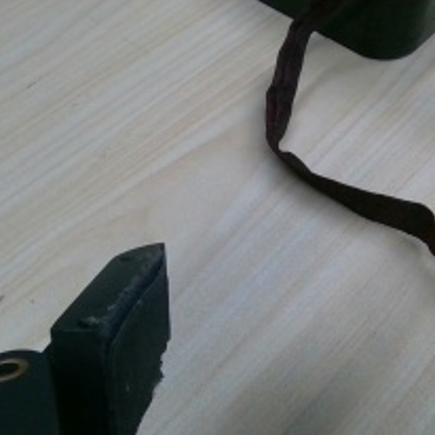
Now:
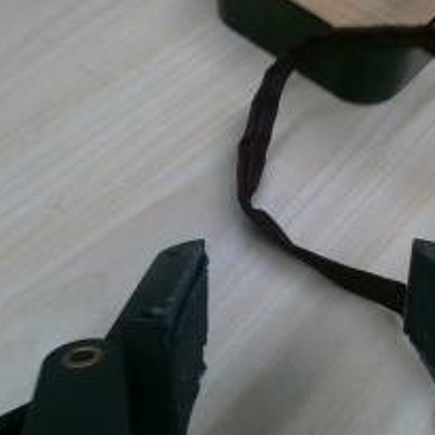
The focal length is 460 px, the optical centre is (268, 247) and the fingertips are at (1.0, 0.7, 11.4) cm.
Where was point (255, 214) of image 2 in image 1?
[283, 155]
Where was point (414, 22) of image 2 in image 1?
out of view
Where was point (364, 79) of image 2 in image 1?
[383, 35]
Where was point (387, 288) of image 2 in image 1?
[410, 215]
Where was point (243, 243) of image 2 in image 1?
[272, 181]
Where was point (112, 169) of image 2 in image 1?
[153, 123]
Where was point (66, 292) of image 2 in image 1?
[112, 226]
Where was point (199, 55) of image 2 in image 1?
[230, 25]
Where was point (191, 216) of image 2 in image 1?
[223, 160]
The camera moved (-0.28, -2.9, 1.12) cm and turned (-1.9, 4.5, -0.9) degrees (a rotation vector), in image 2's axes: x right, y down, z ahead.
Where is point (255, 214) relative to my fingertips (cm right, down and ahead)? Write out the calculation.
In image 1: (283, 155)
Lens distortion: small
With the camera's turn undone = (283, 155) rotated by (1.9, -4.5, 0.9) degrees = (248, 139)
Parallax in y = 139 - 214 = -75 px
Pixels from centre = 139 - 247 = -108 px
Depth = (focal length * move down - pixels from centre * move ahead) / parallax = (460 * (-2.9) - (-108) * 1.12) / (-75) = (-1334 - (-120.96)) / (-75) = -1213.04 / (-75) = 16.2 cm
Right of the camera = (x - centre x) * depth / focal length = (255 - 268) * 16.2 / 460 = -0.5 cm
Down from the camera = (y - centre y) * depth / focal length = (214 - 247) * 16.2 / 460 = -1.2 cm
From the fingertips = (right, down, depth) - fingertips = (-0.5, -1.2, 16.2) - (1.0, 0.7, 11.4) = (-1.5, -1.9, 4.8) cm
Would the fingertips close on that exact spot? no
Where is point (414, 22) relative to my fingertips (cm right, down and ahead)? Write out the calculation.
In image 1: out of view, so can't triangulate
Depth by eye ~ 19.9 cm
Right of the camera = (x - centre x) * depth / focal length = (414 - 268) * 19.9 / 460 = 6.3 cm
Down from the camera = (y - centre y) * depth / focal length = (22 - 247) * 19.9 / 460 = -9.7 cm
From the fingertips = (right, down, depth) - fingertips = (6.3, -9.7, 19.9) - (1.0, 0.7, 11.4) = (5.3, -10.4, 8.5) cm
Would the fingertips close on that exact spot? no
